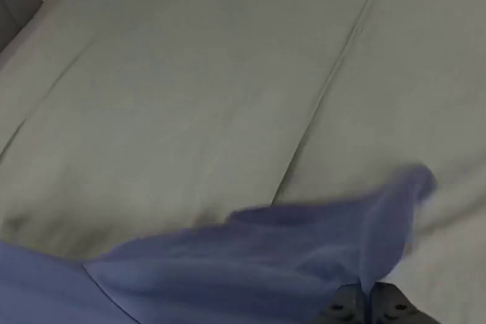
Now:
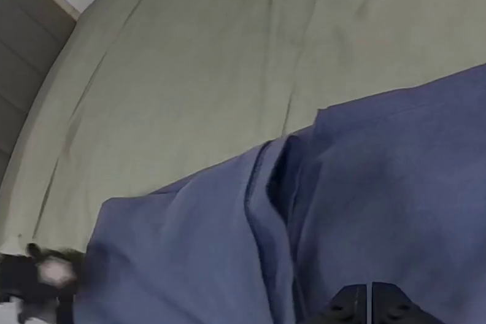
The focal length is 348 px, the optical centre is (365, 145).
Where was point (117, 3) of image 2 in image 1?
[69, 26]
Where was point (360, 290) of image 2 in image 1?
on the gripper
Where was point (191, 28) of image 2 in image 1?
[99, 190]
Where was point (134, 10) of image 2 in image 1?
[71, 66]
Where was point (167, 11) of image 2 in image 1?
[89, 117]
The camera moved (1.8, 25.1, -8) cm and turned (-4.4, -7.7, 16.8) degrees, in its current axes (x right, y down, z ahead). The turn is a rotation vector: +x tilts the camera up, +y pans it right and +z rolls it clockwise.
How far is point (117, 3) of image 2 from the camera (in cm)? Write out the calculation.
Same point in image 1: (69, 26)
Lens distortion: too large to triangulate
Depth by eye ~ 70.4 cm
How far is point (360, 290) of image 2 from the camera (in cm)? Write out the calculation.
Same point in image 1: it moves with the camera, so can't triangulate
Depth by eye ~ 10.3 cm
